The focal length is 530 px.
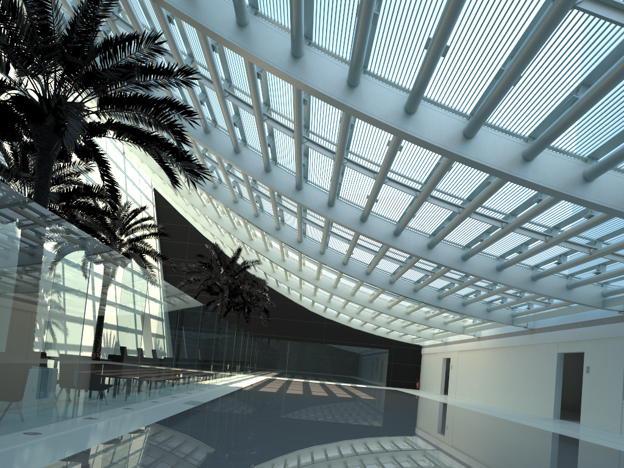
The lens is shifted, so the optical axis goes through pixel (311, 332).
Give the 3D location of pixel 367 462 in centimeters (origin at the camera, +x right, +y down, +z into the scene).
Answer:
(68, 159, 652)

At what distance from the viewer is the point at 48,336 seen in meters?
6.70

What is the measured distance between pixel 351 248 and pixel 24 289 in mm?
12440

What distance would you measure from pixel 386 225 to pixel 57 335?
9338 mm

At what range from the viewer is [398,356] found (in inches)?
1526

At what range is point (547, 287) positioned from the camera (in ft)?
46.1

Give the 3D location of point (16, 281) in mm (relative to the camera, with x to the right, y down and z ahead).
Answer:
(-3257, -569, 5849)

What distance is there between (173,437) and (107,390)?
2.49m

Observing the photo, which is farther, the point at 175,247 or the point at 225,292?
the point at 175,247

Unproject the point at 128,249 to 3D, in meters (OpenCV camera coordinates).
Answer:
(-6.79, -3.09, 19.71)

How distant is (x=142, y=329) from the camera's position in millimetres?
10586

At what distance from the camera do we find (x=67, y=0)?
12.4 m

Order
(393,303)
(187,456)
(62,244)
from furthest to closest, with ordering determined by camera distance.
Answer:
(393,303)
(62,244)
(187,456)

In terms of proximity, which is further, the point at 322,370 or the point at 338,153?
the point at 322,370

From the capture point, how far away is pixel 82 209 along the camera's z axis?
14.2m

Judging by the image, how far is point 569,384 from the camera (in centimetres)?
2566

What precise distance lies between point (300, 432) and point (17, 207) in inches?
206

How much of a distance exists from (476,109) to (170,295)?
774cm

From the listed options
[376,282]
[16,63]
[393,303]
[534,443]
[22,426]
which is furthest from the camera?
[393,303]

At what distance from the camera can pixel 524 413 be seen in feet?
65.5

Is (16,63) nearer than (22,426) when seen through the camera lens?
No

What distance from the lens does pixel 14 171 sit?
13545 mm

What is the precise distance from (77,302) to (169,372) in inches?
225
